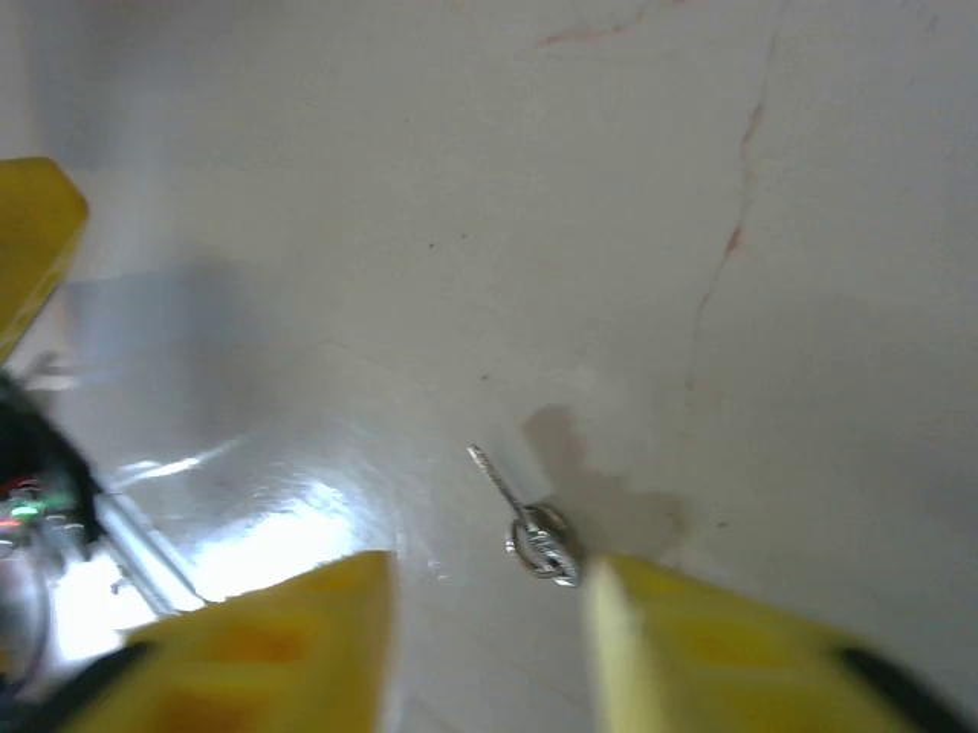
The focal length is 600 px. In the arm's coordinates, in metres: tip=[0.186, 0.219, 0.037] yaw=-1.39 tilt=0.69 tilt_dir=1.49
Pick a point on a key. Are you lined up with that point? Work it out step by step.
Key: pixel (527, 523)
Going straight down, the gripper lands at: (585, 509)
Offset right in the image: about -0.013 m
Offset up in the image: about -0.008 m
Image right, in the arm's axes = (cos(yaw), sin(yaw)) = (cos(-1.39), sin(-1.39)) = (0.180, -0.984)
Image up, in the arm's axes = (-sin(yaw), cos(yaw)) = (0.984, 0.180)
Move = offset right * image right + offset up * image up = -0.013 * (0.180, -0.984) + (-0.008) * (0.984, 0.180) = (-0.010, 0.011) m
Target = tip + move = (0.186, 0.219) + (-0.010, 0.011) = (0.176, 0.230) m
Distance to move = sqrt((-0.010)^2 + 0.011^2) = 0.015 m
Lined up (within 0.02 m)? 0.015 < 0.02, so yes
